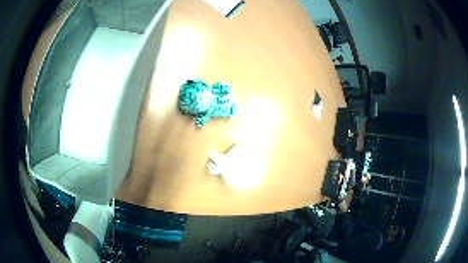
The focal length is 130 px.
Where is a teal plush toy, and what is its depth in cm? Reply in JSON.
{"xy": [204, 99], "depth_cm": 26.5}
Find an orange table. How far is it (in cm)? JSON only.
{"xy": [284, 93], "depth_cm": 53.9}
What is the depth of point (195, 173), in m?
0.34
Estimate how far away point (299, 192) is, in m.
0.75
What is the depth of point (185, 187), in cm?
32.2
